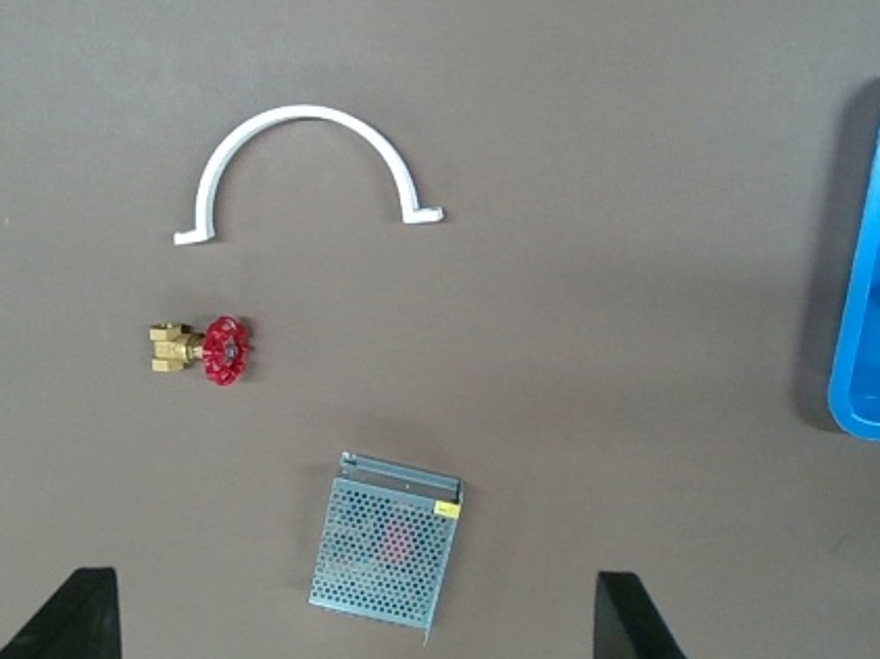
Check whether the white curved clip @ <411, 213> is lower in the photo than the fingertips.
No.
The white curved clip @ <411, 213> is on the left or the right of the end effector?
Pretty sure it's right.
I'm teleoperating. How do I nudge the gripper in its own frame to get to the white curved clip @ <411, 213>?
It's 1.3 cm right, 9.5 cm up and 43.2 cm forward.
